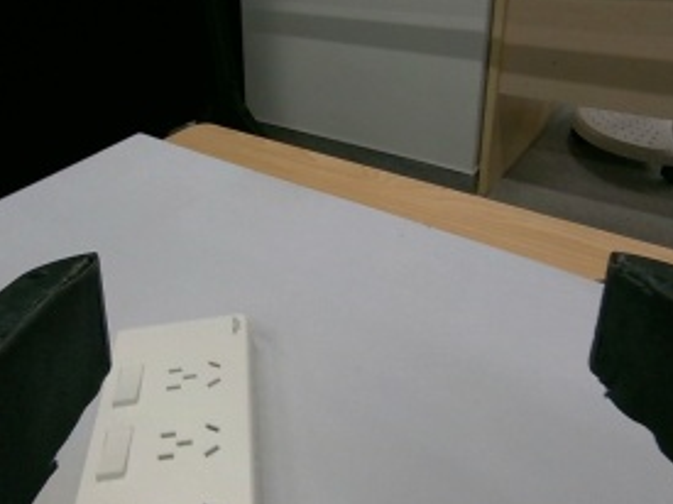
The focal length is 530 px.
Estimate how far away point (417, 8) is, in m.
1.454
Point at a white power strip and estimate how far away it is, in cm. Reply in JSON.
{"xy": [167, 466], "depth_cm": 26.1}
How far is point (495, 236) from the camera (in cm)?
46.1
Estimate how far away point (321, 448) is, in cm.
28.7
